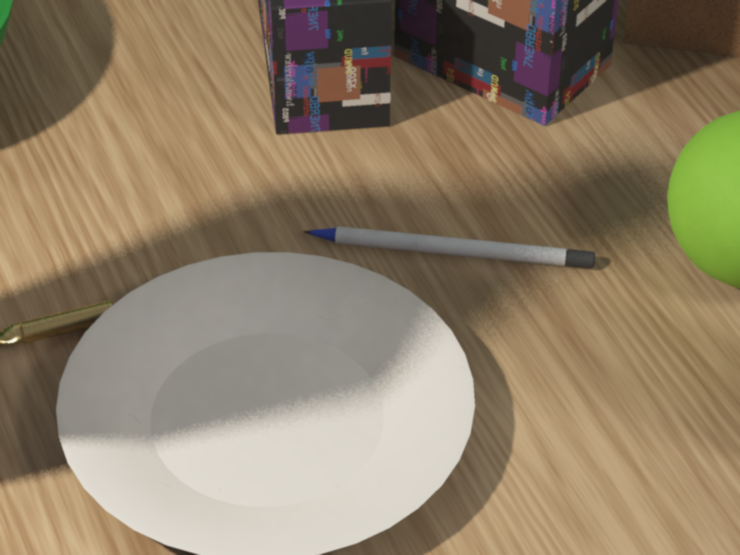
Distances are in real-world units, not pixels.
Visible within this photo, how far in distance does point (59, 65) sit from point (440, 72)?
0.20 metres

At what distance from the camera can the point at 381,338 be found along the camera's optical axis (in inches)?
33.48

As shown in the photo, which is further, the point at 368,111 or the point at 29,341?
the point at 368,111

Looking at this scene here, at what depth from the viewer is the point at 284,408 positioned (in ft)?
2.72

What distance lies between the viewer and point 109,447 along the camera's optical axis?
31.55 inches

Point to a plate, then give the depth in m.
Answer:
(265, 405), 0.830 m

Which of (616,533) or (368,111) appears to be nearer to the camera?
(616,533)

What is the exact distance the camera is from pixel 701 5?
997 millimetres

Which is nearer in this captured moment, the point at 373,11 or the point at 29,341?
the point at 29,341

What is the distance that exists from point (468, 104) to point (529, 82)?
39mm

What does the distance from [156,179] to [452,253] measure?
153 mm

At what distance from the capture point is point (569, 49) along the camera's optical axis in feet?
3.14

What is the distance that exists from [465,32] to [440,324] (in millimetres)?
190

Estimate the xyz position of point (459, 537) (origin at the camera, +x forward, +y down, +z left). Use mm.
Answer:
(784, 105, -36)

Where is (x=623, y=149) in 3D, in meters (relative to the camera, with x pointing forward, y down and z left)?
(0.960, -0.063, -0.126)

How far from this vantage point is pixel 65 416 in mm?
806

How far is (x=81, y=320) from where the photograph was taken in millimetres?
861

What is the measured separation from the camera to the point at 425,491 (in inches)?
30.63
